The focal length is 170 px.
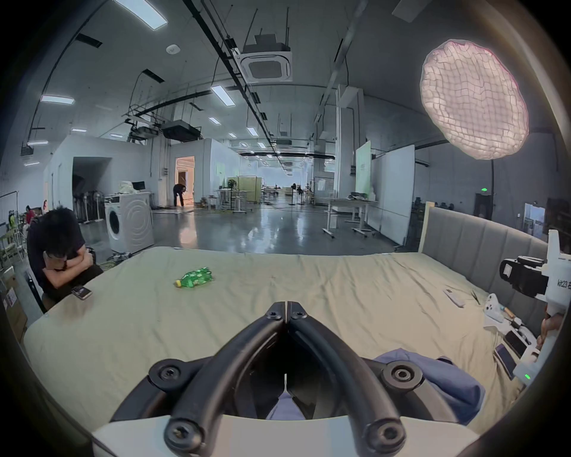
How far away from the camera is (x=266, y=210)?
235.14 inches

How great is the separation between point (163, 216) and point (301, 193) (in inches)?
207.15

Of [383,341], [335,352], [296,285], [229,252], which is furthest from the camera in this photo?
[229,252]

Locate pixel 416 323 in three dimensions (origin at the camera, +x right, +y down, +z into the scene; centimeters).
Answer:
(43.5, 31.3, 39.5)

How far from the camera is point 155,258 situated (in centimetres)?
80.4

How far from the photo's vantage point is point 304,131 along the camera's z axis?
724.8cm

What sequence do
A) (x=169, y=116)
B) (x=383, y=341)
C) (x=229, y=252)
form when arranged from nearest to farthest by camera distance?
(x=383, y=341), (x=229, y=252), (x=169, y=116)

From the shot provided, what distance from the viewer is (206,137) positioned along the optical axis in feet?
21.031

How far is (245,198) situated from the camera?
19.462ft

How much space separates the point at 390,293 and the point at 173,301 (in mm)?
842

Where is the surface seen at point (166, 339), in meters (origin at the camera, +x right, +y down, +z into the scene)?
(-0.324, 0.302, 0.321)

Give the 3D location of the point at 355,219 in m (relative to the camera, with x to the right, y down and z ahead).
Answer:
(2.150, -0.302, 4.931)

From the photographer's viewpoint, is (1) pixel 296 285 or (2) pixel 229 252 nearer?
(1) pixel 296 285

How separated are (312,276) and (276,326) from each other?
27.43 inches

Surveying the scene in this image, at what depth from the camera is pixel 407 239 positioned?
2.380 meters

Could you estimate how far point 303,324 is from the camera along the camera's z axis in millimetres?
80

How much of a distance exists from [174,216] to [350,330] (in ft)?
19.240

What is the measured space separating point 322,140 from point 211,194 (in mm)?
5299

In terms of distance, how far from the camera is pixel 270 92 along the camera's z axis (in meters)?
5.227

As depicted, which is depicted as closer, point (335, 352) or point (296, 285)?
point (335, 352)

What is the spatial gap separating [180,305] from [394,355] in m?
0.677

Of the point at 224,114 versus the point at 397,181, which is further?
the point at 224,114

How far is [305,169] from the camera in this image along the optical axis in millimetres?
6954
